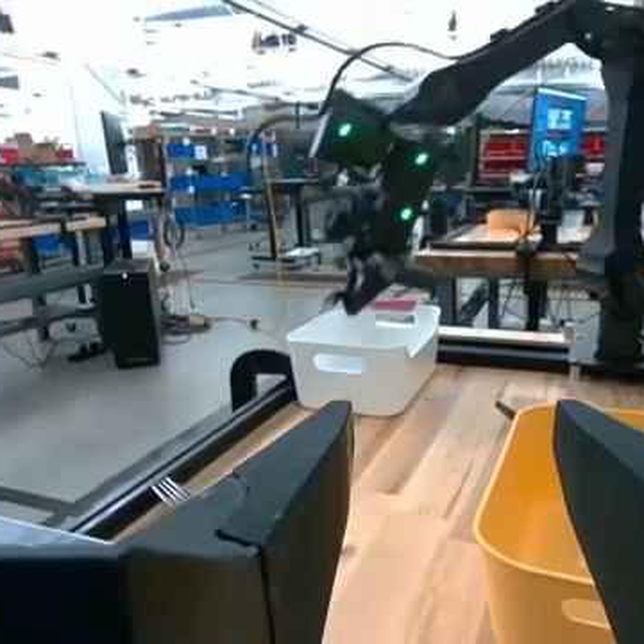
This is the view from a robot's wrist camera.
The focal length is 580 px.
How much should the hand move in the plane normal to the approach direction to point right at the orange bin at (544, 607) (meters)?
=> Right: 0.053 meters and down: 0.160 meters.
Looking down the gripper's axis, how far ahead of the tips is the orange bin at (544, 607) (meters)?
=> 0.113 meters.
